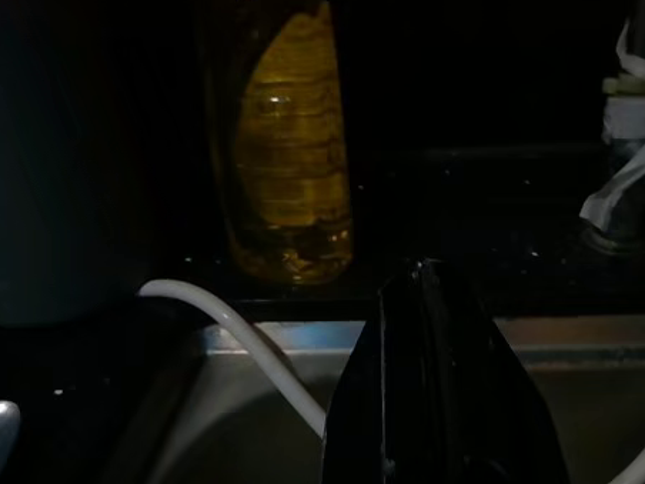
In camera coordinates, the surface at (250, 426) has a depth of 12 in.
The camera depth at the surface at (320, 69) is 12 in.
From the lens, the surface at (644, 107) is about 11 in away.
Looking through the camera, the surface at (504, 224) is about 15 in away.
The camera is separated from the surface at (206, 451) by 12 in.
Looking through the camera, the surface at (220, 47) is about 12 in away.
The Euclidean distance from the surface at (320, 69) to the surface at (336, 147) measures 2 in.
The surface at (336, 147) is at a depth of 13 in.
